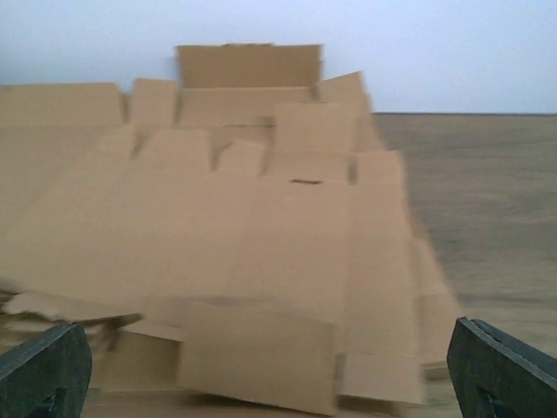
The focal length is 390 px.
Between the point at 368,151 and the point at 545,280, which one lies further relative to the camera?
the point at 368,151

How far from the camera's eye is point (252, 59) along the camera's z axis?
0.478m

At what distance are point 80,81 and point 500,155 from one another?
538 millimetres

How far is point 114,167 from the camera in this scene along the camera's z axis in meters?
0.397

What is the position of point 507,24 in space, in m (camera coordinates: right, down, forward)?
(0.282, -0.228, 0.485)

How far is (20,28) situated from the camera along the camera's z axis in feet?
1.500

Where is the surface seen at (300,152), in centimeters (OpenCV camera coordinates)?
(2.4, -6.1, 42.4)

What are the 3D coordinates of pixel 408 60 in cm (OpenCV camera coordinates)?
(16.9, -19.3, 51.0)

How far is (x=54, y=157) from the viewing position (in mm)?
409

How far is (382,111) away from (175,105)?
28.8cm

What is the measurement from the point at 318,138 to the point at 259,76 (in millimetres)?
137

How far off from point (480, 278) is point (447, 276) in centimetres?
2.8

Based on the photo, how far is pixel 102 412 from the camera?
0.724 feet

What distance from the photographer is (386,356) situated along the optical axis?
0.818ft

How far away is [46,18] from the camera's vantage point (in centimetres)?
45.1

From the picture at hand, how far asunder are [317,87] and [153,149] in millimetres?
214

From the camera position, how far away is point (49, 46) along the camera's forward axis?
1.554 ft

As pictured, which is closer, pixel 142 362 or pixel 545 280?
pixel 142 362

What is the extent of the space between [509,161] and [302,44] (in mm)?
285

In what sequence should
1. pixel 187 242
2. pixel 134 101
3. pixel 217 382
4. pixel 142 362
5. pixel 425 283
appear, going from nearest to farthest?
pixel 217 382
pixel 142 362
pixel 425 283
pixel 187 242
pixel 134 101

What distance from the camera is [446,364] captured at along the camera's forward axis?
24.5cm

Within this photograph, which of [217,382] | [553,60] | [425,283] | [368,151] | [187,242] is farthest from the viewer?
[553,60]

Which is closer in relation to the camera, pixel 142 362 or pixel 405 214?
pixel 142 362
